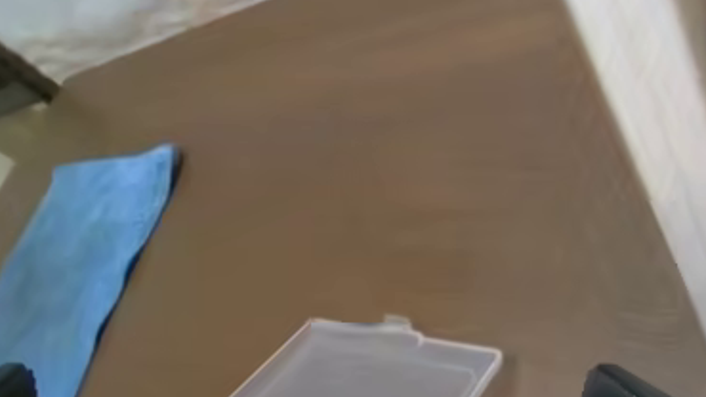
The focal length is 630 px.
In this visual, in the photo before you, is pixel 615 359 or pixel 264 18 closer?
pixel 615 359

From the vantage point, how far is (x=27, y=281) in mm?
670

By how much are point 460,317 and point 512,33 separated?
18.6 centimetres

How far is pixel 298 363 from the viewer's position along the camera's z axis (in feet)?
1.120

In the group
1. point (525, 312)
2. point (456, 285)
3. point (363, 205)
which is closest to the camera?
point (525, 312)

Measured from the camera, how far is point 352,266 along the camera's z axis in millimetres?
381

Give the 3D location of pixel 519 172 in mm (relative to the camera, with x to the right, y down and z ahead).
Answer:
(88, -14, 339)

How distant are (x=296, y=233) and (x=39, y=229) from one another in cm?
44.5

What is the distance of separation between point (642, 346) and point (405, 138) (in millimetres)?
196

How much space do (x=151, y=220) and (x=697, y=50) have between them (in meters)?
0.494

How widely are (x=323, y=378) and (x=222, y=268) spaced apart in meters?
0.164

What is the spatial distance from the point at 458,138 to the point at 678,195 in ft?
0.686

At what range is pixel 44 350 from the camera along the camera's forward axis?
1.854ft

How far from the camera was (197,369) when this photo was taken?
42.2 cm

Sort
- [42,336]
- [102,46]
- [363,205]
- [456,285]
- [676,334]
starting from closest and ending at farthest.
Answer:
[676,334] → [456,285] → [363,205] → [42,336] → [102,46]

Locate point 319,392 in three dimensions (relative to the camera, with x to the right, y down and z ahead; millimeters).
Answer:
(-17, 98, 319)

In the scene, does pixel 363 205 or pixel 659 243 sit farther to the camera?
pixel 363 205

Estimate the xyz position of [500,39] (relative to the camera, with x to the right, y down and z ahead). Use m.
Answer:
(0.092, -0.101, 0.399)

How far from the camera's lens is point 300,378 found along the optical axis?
330mm

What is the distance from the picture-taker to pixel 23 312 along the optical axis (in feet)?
2.078

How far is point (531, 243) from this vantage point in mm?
314

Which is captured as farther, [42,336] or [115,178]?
[115,178]

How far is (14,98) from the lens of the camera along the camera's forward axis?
1.261 meters
